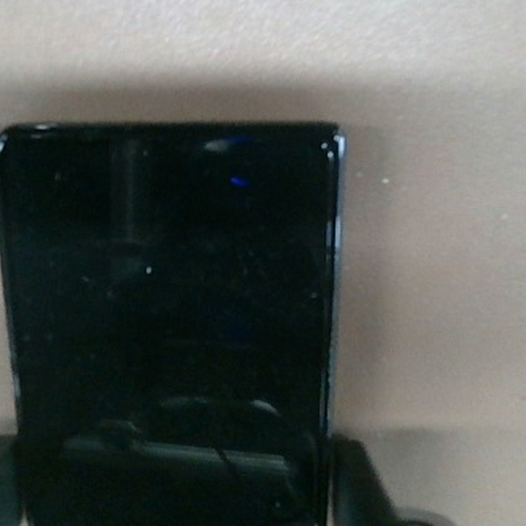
The black phone at (169, 298) appears at a camera distance of 120 mm.
According to the wrist camera, the black phone at (169, 298) sits relative to the claw's center line at 53 mm up.
